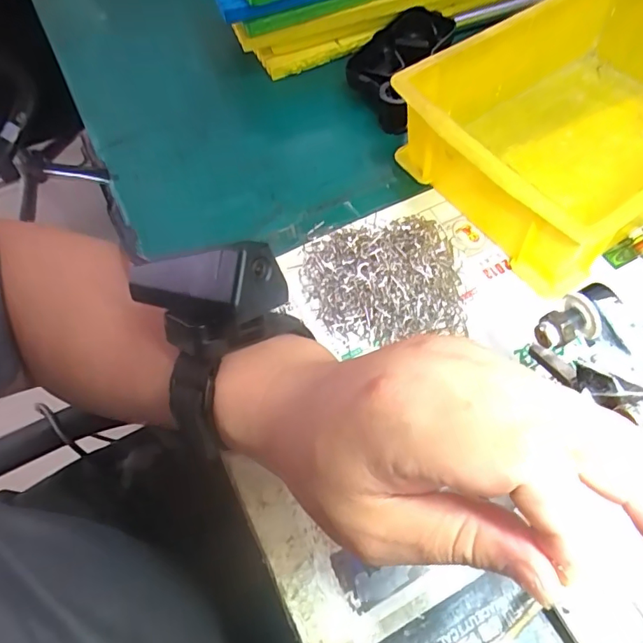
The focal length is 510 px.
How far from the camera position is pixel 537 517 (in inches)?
5.20

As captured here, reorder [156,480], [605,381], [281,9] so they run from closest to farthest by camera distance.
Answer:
1. [605,381]
2. [281,9]
3. [156,480]

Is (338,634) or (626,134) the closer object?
(338,634)

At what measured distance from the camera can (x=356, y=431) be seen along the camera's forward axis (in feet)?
0.500

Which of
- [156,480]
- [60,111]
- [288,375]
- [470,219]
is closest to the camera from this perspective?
[288,375]

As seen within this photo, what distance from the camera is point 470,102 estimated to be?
39.7cm

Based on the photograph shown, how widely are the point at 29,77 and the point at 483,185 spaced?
0.868m

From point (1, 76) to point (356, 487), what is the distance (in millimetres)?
1006

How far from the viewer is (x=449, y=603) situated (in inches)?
9.99

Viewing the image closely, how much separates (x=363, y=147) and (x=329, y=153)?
2.8cm

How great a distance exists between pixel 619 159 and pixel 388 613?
1.180 ft

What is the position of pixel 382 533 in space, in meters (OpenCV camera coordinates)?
(0.020, 0.068, 0.161)

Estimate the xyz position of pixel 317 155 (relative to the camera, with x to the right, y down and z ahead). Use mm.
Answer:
(-1, -132, 406)

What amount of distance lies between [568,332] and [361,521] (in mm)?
101

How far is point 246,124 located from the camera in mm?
433

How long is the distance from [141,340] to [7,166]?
974 mm

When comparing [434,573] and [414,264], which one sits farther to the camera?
[414,264]

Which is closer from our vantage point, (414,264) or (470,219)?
(414,264)

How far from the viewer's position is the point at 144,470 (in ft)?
1.548

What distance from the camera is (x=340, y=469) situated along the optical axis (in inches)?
6.33

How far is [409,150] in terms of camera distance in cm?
38.0

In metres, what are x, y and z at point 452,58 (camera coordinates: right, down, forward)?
(0.093, -0.184, 0.348)

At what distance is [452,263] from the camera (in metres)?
0.346
